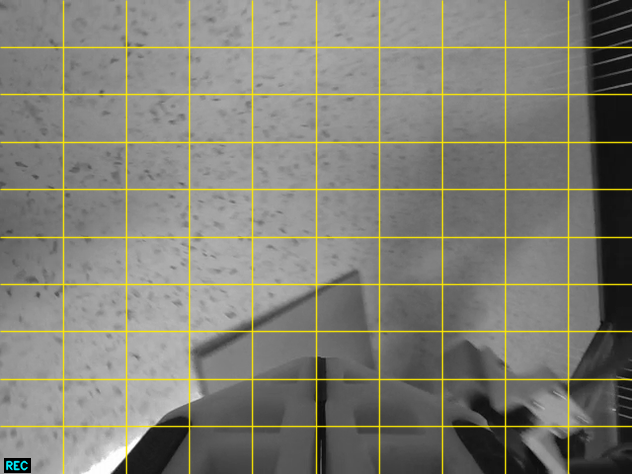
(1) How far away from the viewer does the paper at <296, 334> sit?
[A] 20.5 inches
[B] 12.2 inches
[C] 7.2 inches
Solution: [C] 7.2 inches
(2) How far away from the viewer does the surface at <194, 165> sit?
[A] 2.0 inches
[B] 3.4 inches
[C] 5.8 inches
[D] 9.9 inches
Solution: [C] 5.8 inches
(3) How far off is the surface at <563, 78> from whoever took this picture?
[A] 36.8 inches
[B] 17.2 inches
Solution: [B] 17.2 inches
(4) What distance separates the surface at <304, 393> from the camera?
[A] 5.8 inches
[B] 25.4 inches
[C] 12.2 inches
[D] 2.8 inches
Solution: [D] 2.8 inches
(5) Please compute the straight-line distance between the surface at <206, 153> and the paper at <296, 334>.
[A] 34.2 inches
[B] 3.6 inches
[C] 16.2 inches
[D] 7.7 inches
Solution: [B] 3.6 inches
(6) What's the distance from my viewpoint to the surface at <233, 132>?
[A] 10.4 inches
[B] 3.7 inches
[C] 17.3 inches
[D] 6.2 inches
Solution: [D] 6.2 inches
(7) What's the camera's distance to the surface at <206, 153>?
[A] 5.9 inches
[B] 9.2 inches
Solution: [A] 5.9 inches
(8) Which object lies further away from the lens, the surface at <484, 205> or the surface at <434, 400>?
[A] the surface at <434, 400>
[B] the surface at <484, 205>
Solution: [B] the surface at <484, 205>
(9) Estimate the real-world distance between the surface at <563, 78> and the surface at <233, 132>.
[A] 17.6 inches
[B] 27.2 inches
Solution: [A] 17.6 inches
